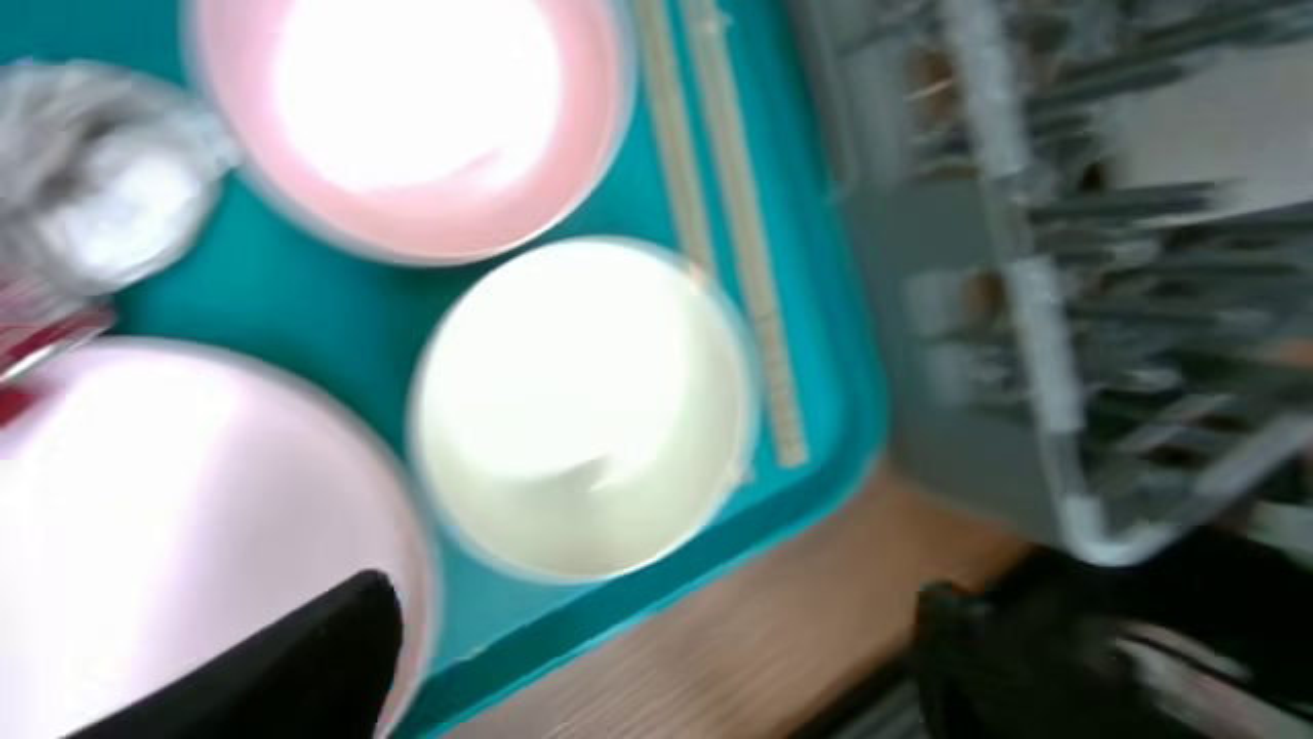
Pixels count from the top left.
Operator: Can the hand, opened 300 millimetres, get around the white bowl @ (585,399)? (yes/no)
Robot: Yes.
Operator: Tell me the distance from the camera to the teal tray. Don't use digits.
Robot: Two hundred thirty-five millimetres.
